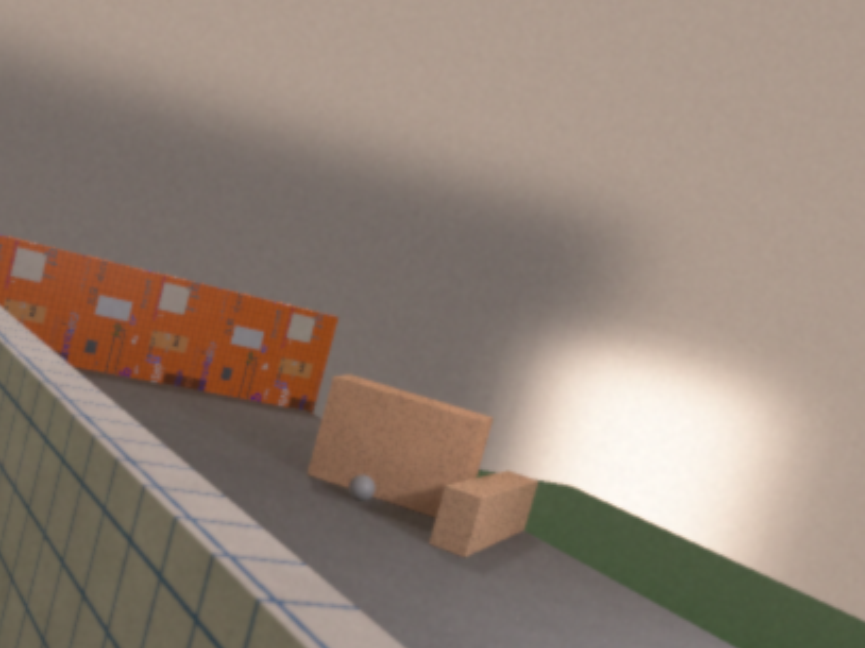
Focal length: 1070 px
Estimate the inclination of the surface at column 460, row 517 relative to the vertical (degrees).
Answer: ~0°.
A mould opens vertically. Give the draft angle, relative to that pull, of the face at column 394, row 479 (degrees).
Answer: ~0°.
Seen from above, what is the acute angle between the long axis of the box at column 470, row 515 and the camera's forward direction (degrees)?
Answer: ~19°.
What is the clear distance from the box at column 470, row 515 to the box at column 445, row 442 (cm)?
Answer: ~1.8 cm.
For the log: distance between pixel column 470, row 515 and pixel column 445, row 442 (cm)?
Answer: ~15.6 cm.
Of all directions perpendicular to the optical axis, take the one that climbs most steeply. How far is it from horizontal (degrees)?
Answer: ~88°.
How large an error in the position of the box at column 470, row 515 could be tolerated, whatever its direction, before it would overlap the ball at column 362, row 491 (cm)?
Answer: ~9.8 cm.
